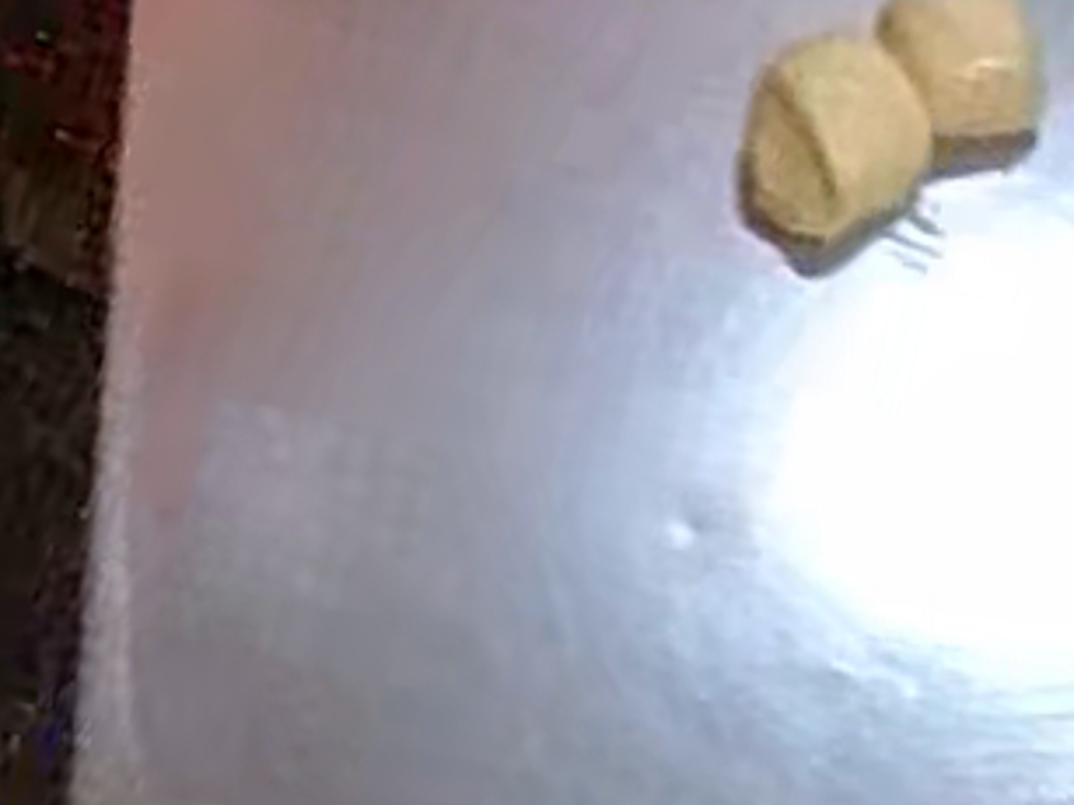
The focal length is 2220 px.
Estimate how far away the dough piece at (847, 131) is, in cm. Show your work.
Opposite edges: (835, 30), (835, 256)
Actual size: about 6.7 cm
Apparent size = 256 - 30 = 226 px
Depth = focal length * actual size / apparent size = 2220 * 6.7 / 226 = 65.8 cm
